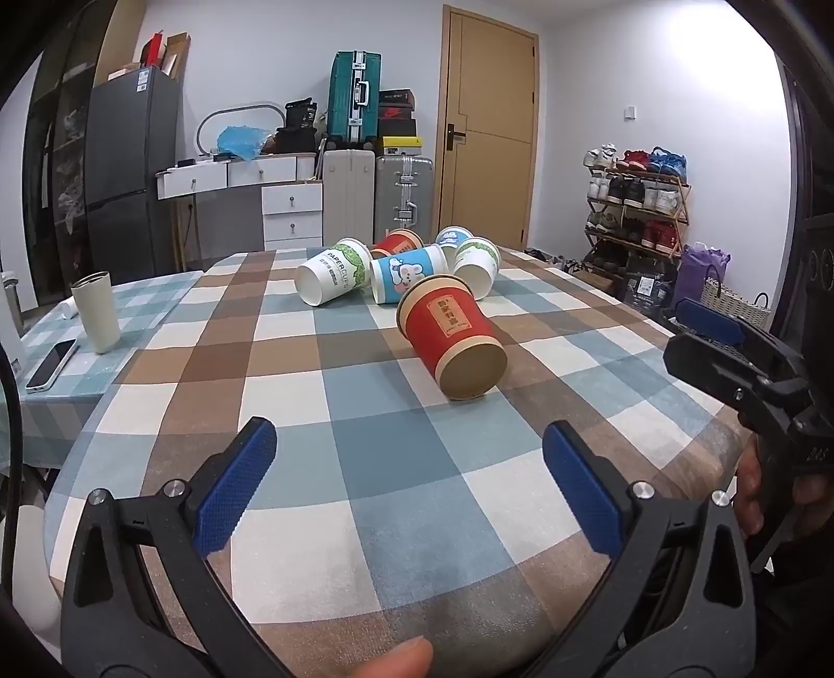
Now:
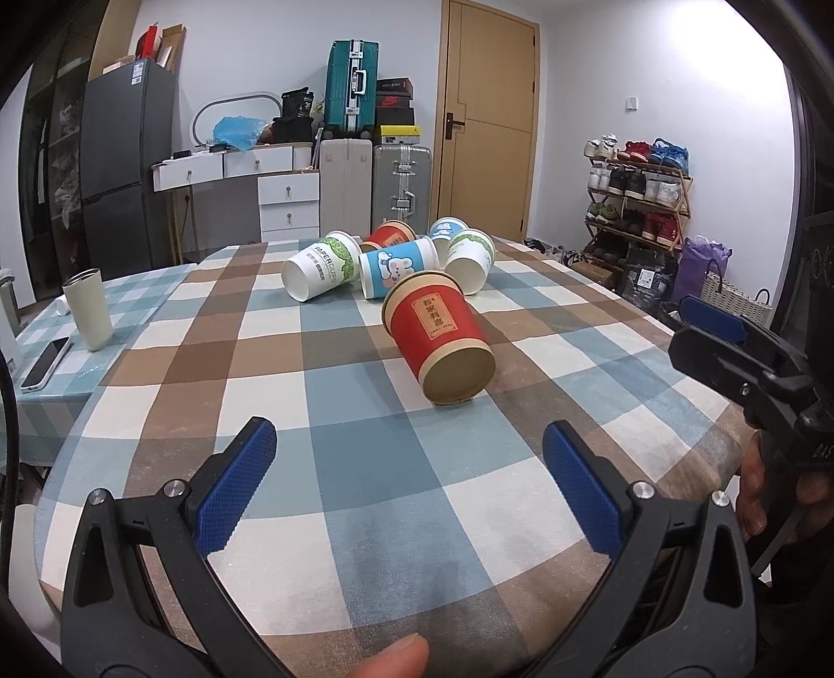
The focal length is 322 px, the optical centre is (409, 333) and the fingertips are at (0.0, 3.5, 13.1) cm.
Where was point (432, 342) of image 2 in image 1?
[448, 339]
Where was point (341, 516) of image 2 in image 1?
[363, 503]
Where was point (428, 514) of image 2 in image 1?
[447, 500]
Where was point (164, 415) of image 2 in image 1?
[183, 412]
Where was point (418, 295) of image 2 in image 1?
[433, 296]
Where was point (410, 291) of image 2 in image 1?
[424, 293]
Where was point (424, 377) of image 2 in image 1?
[440, 373]
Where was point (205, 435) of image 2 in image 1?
[226, 430]
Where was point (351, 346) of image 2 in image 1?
[366, 347]
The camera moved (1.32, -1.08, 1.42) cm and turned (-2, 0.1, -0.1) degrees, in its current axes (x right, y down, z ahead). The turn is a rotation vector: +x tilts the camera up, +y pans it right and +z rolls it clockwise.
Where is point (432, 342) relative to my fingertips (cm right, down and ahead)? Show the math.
Match in image 1: (448, 339)
Lens distortion: small
Without the rotation = (448, 339) rotated by (2, -0.1, 0.1) degrees = (447, 328)
Shift in x = 447 - 432 = 15 px
Pixels from centre = 447 - 409 = 38 px
Depth = (focal length * move right - pixels from centre * move ahead) / shift = (322 * 1.32 - 38 * 1.42) / 15 = (425.04 - 53.96) / 15 = 371.08 / 15 = 24.7 cm
Right of the camera = (x - centre x) * depth / focal length = (432 - 409) * 24.7 / 322 = 1.8 cm
Down from the camera = (y - centre y) * depth / focal length = (342 - 333) * 24.7 / 322 = 0.7 cm
From the fingertips = (right, down, depth) - fingertips = (1.8, 0.7, 24.7) - (0.0, 3.5, 13.1) = (1.8, -2.8, 11.6) cm
Is that point where the fingertips would close? no
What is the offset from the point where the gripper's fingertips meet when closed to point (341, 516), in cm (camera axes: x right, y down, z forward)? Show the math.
Match in image 1: (363, 503)
Lens distortion: too large to triangulate
Estimated depth ~ 16.9 cm
Right of the camera ~ -4.1 cm
Down from the camera ~ 11.1 cm
From the fingertips = (right, down, depth) - fingertips = (-4.1, 11.1, 16.9) - (0.0, 3.5, 13.1) = (-4.1, 7.6, 3.8) cm
Is that point where the fingertips would close? no
